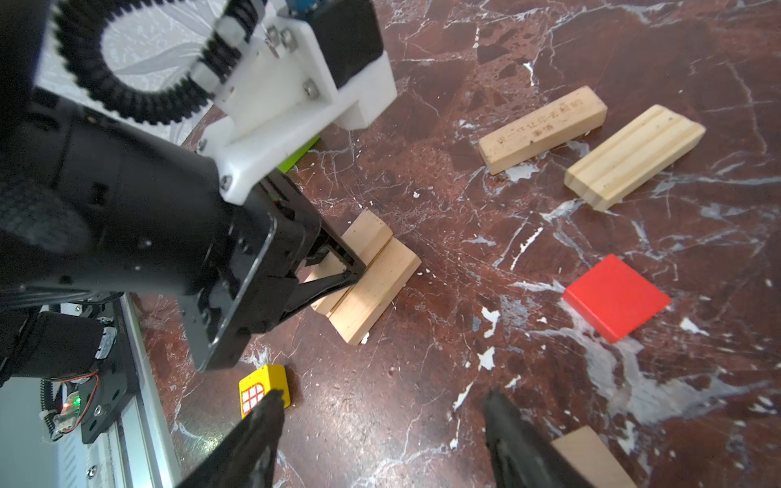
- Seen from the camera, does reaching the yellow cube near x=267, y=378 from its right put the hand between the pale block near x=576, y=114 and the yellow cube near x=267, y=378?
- yes
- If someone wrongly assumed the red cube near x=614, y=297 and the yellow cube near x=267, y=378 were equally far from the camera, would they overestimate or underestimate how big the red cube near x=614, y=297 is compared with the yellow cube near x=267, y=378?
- overestimate
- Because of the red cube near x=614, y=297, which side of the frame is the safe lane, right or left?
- left
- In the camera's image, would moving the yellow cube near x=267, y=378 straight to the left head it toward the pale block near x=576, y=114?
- no
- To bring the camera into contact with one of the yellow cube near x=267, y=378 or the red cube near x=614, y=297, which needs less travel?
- the red cube
